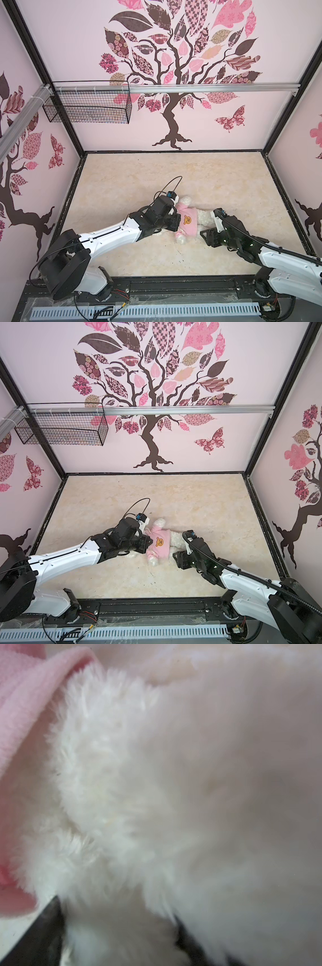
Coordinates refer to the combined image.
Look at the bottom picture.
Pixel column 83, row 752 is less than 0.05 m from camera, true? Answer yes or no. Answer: no
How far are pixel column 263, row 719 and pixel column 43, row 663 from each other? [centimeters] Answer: approx. 12.2 cm
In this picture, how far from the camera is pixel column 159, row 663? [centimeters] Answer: approx. 15.5 cm
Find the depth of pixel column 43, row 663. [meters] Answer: approx. 0.065 m
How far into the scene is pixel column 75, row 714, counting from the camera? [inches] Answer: approx. 2.6 in
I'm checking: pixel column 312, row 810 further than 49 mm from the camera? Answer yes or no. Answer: yes
